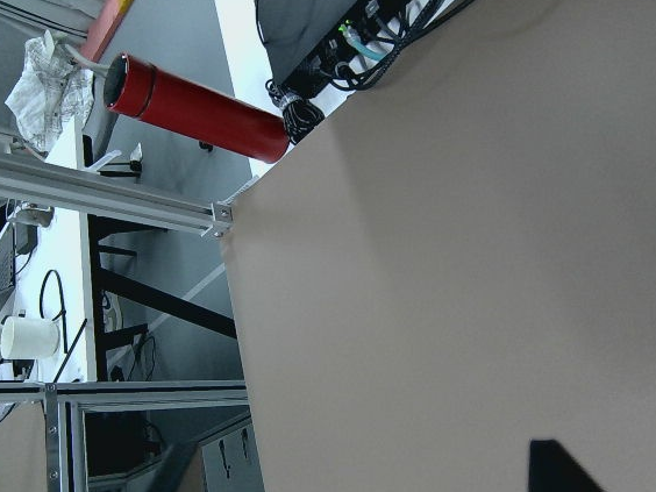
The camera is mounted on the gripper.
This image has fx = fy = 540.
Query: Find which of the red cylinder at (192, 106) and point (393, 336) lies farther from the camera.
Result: The red cylinder at (192, 106).
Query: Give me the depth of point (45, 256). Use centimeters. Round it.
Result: 160 centimeters.
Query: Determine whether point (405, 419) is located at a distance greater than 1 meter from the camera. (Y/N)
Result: N.
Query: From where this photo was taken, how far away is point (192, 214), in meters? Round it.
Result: 0.69 meters.
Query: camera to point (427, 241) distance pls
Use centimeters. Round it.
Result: 48 centimeters.
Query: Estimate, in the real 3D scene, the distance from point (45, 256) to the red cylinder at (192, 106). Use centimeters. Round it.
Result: 121 centimeters.
